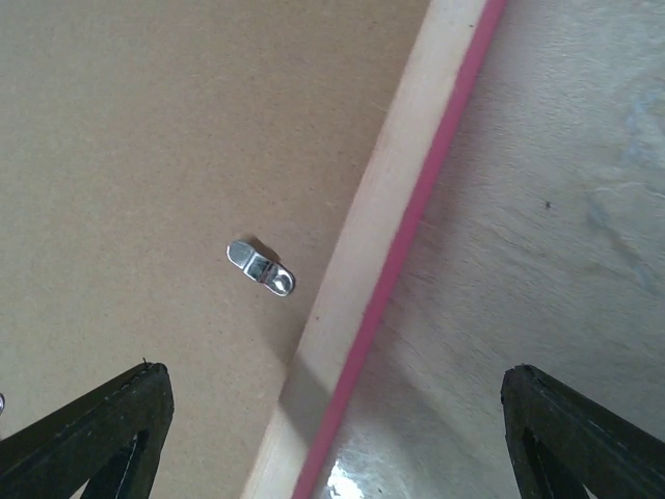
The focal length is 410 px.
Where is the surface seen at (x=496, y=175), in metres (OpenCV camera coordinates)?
(0.045, -0.020, 0.112)

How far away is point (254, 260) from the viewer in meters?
0.134

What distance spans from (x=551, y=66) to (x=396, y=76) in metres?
0.043

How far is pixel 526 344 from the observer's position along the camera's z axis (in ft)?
0.347

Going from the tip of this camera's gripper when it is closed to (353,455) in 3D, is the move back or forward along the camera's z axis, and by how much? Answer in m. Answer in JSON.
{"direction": "forward", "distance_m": 0.025}

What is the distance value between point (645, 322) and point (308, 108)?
0.113 m

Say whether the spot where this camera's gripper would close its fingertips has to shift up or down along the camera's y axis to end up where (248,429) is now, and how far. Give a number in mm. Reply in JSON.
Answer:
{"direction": "down", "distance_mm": 27}

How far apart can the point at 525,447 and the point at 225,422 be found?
94 millimetres

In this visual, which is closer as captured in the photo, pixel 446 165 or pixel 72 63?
pixel 446 165

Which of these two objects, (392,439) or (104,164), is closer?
(392,439)

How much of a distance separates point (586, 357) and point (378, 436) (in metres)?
0.060

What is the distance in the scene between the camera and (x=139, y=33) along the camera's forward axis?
169 millimetres

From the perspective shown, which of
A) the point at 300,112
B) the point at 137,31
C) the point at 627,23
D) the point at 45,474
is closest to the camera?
the point at 45,474

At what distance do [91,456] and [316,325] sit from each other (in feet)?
0.184

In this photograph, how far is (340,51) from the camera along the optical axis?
0.437 feet

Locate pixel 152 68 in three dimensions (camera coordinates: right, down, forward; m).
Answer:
(-0.074, -0.073, 0.165)

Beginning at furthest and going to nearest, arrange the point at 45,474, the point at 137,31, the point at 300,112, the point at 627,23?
the point at 137,31
the point at 300,112
the point at 627,23
the point at 45,474

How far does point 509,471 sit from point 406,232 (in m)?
0.068

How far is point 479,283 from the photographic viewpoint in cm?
11.1

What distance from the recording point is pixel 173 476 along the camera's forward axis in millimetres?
144

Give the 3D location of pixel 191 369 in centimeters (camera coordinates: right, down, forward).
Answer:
(-5.0, 4.4, 14.5)

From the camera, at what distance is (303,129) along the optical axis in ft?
0.446

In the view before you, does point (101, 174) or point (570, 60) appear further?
point (101, 174)

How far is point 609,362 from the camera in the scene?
0.099 meters

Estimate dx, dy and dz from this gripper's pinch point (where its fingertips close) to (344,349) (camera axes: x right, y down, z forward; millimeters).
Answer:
(2, -7, 11)

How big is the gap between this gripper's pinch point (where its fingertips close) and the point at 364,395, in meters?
0.029

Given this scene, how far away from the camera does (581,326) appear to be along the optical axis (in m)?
0.102
